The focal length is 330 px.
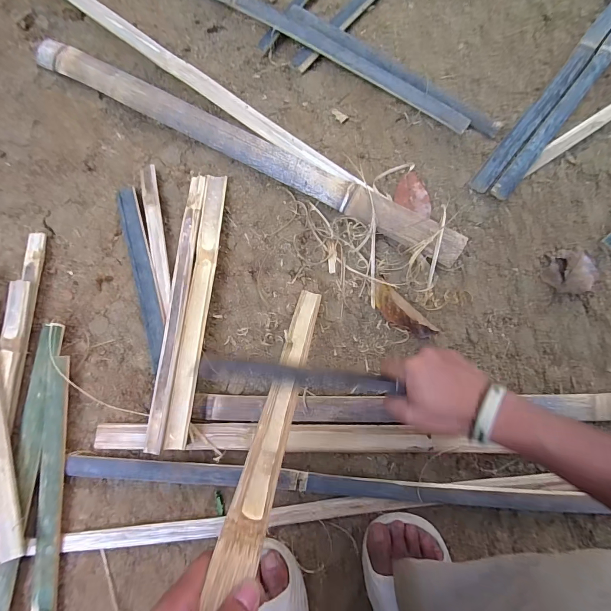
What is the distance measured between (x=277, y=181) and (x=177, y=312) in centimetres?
25.3

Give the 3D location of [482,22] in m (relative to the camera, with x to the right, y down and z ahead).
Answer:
(0.310, -0.496, 0.571)

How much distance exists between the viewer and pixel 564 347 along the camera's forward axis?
0.47 meters

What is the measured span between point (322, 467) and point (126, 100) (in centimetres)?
65.6

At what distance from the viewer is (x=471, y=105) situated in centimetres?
53.7

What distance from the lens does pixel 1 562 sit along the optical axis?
425mm

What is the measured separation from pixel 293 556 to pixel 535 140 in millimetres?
702

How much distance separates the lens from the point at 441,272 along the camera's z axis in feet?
1.62

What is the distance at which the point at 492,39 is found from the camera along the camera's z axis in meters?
0.56

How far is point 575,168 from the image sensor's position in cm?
52.7

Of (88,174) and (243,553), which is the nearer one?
(243,553)

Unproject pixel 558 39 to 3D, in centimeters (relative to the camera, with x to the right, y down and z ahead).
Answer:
(43.5, -45.7, 56.1)

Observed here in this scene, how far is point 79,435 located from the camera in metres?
0.47

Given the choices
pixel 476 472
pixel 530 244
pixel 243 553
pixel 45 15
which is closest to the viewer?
pixel 243 553

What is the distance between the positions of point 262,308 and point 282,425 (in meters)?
0.21

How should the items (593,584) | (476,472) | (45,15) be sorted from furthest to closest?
(45,15) → (476,472) → (593,584)

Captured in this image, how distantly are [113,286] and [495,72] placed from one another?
71.6 centimetres

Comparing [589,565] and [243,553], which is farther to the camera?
[243,553]

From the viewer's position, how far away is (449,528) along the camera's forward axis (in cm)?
44.8

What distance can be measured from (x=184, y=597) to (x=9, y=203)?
0.62m

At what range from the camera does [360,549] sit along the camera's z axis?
44.1cm

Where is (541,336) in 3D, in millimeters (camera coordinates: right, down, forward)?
(341, 44, 474)

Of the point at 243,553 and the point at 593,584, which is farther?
the point at 243,553
